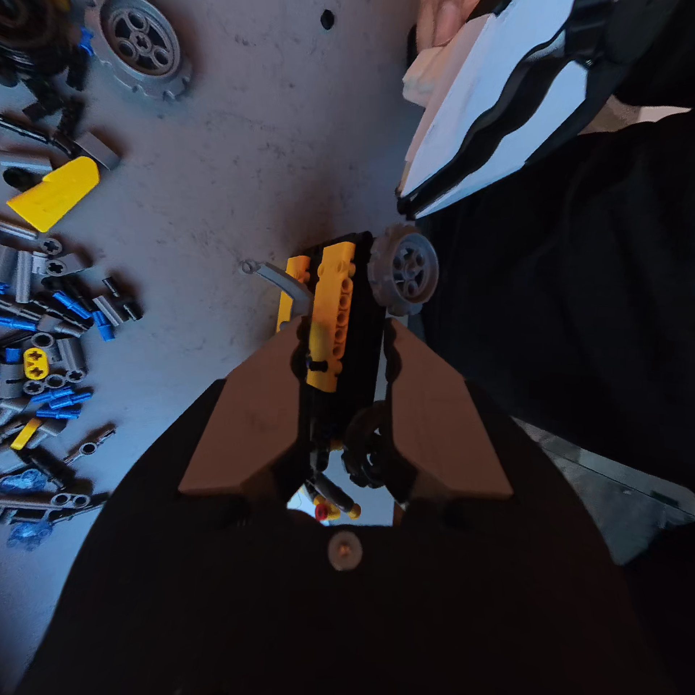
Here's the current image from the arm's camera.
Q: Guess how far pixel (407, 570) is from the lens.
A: approximately 2 in
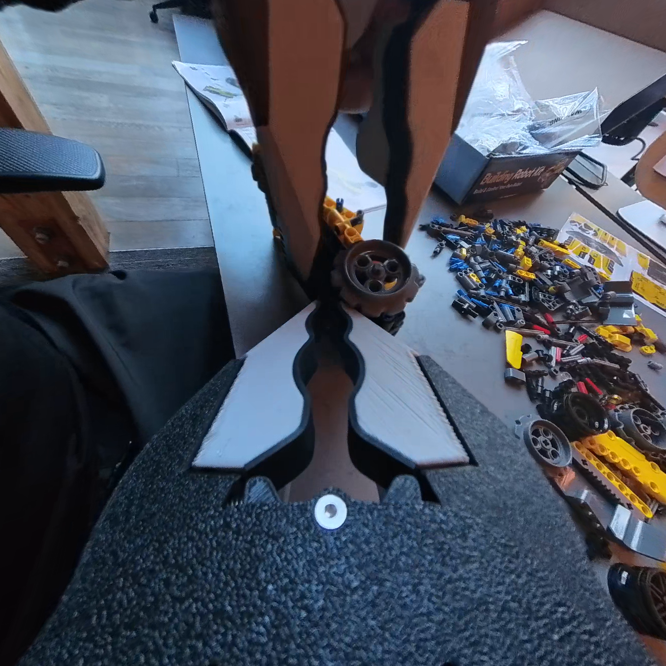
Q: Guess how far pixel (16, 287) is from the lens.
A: approximately 10 in
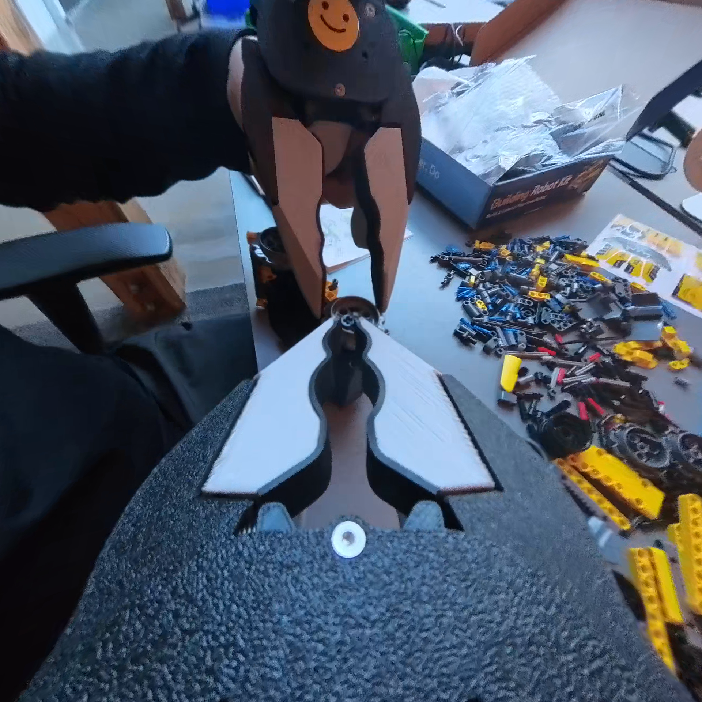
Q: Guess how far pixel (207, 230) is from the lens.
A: approximately 56 in
